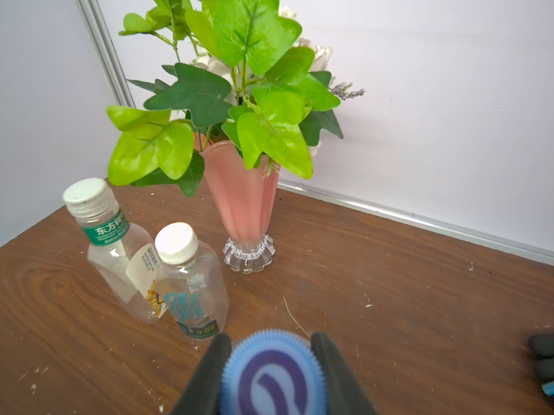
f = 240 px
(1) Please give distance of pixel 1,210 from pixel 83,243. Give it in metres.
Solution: They're about 0.183 meters apart.
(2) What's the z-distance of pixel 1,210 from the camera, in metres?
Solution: 0.452 meters or so.
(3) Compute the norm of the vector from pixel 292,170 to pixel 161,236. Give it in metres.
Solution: approx 0.169 meters
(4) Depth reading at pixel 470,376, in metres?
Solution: It's 0.322 meters away.
